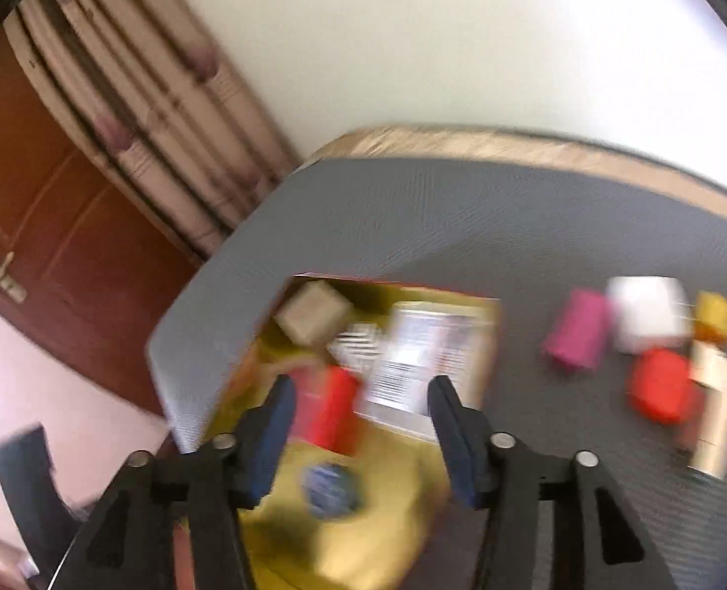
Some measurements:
The distance between the lens and the spot at pixel x=373, y=542 is 0.167 m.
From the camera's viewpoint, the farther of the spot at pixel x=592, y=296 and the spot at pixel x=382, y=122 is the spot at pixel x=382, y=122.
For the spot at pixel x=104, y=280 versus the spot at pixel x=318, y=86, closer to the camera is the spot at pixel x=318, y=86.
Seen from the camera, the spot at pixel x=268, y=189 lies at a depth of 0.798 m.
